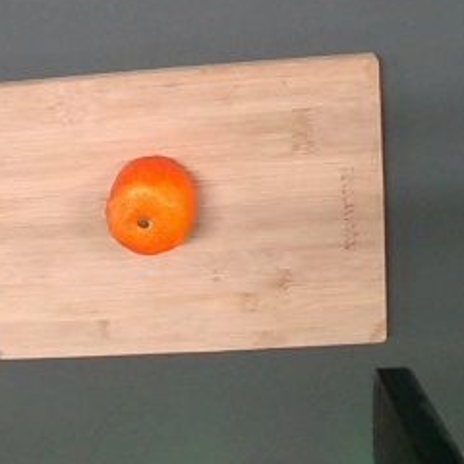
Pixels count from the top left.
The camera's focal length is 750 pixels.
Let's figure out how wide the orange is.
a. 118 millimetres
b. 222 millimetres
c. 63 millimetres
Answer:
c
Could you work out the distance between the orange at column 149, row 205 and the wooden cutting board at column 279, row 267?
a. 131 millimetres
b. 201 millimetres
Answer:
a
